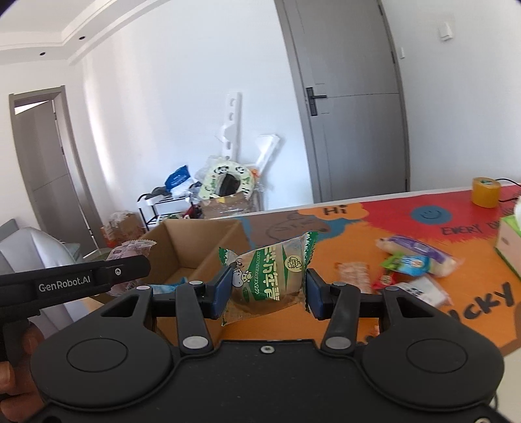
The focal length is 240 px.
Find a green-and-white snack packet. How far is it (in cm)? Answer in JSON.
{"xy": [268, 284], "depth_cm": 12.8}
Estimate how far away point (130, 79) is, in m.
1.818
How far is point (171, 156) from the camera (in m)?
2.095
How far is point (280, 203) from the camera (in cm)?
212.3
